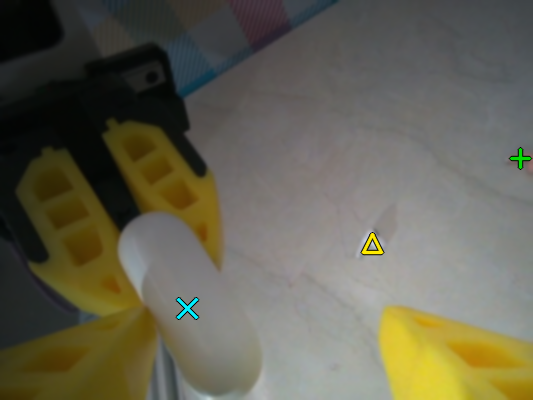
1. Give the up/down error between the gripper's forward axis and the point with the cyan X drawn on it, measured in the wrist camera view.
up: 1.0 centimeters
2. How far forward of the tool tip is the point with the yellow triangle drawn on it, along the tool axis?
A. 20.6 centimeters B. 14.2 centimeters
A
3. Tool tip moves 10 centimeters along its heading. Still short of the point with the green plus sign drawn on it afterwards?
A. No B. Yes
B
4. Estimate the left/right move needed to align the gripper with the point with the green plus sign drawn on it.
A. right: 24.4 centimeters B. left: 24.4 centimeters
A
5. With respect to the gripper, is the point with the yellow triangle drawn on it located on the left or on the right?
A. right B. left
A
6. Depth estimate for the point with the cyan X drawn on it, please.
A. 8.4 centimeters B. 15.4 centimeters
A
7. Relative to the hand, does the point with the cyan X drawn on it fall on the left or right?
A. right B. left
B
